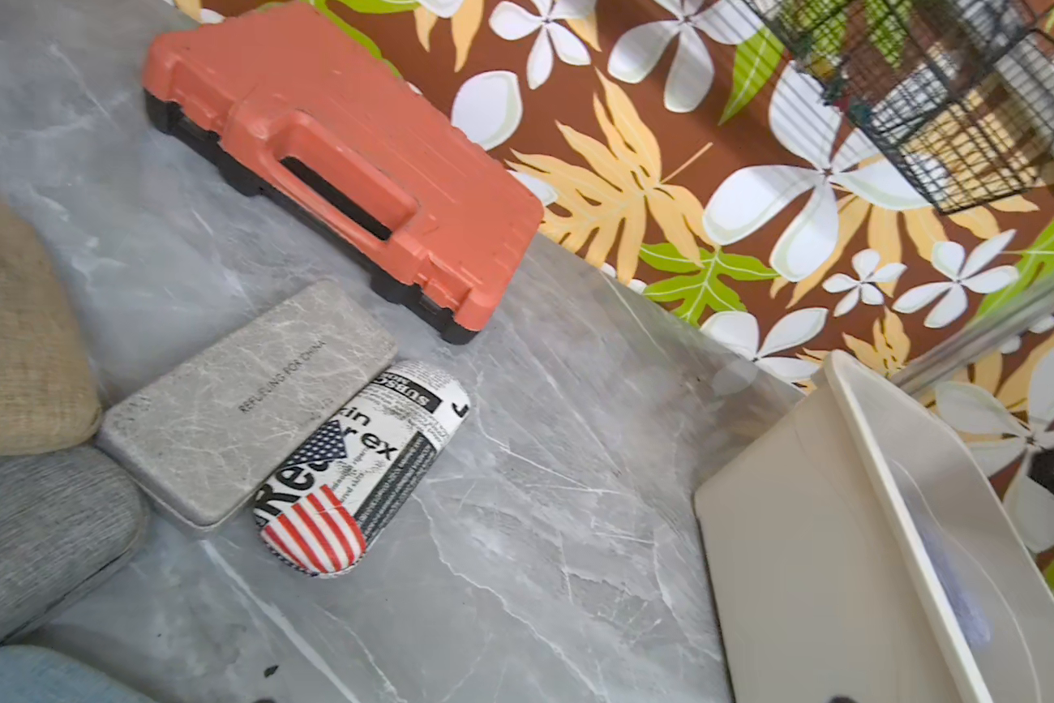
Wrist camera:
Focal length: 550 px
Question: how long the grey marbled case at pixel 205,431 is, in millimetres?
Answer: about 156 millimetres

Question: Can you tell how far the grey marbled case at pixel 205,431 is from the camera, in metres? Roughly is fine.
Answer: about 0.27 metres

